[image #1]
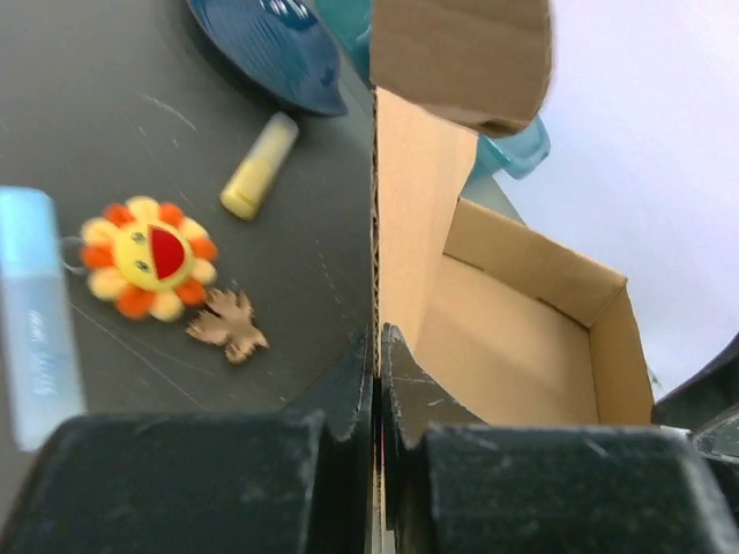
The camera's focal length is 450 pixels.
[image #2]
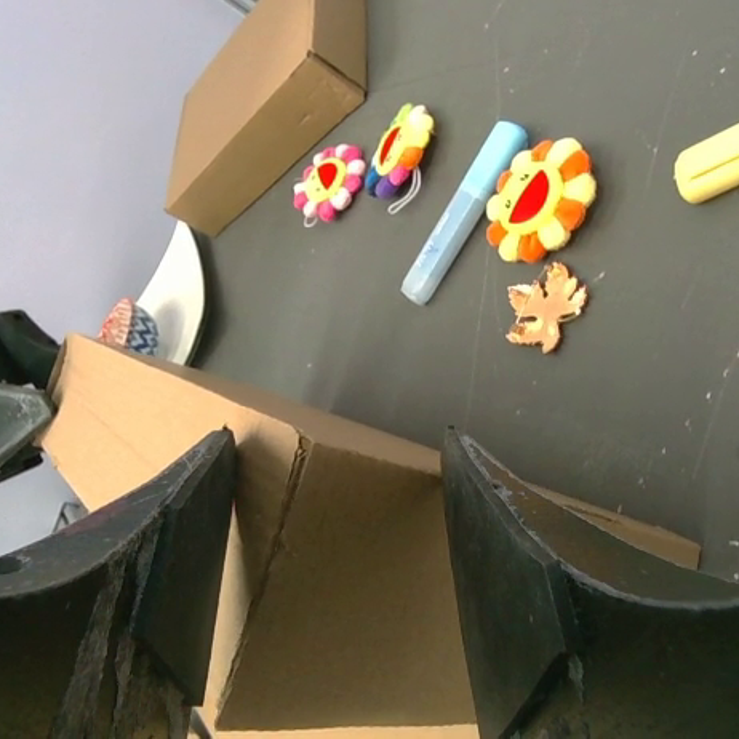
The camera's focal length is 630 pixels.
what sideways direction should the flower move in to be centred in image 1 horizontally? Right
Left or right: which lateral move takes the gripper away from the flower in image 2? Left
